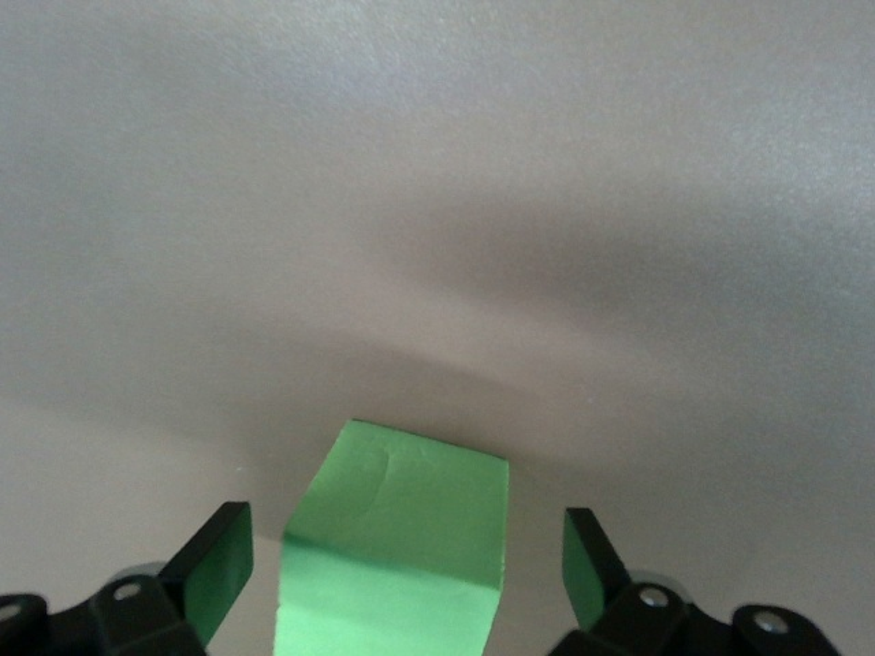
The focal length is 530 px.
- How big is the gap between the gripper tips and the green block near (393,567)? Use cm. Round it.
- 3 centimetres.
